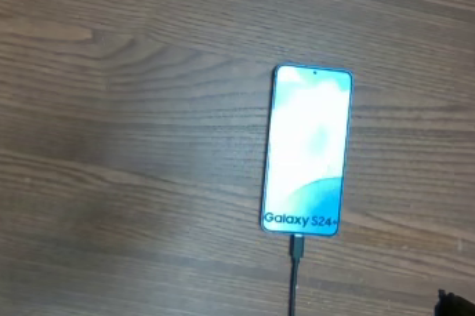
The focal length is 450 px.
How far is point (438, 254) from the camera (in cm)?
44.3
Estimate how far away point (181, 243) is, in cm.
42.1
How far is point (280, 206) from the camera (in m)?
0.421
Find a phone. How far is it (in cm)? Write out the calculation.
Pixel: (309, 112)
Endpoints: (299, 233), (314, 67)
Apparent span = √((314 - 299)² + (233 - 67)²) = 167 px
True span ≈ 15.6 cm
Distance = focal length × true span / apparent span = 450 × 15.6 / 167 = 42.0 cm
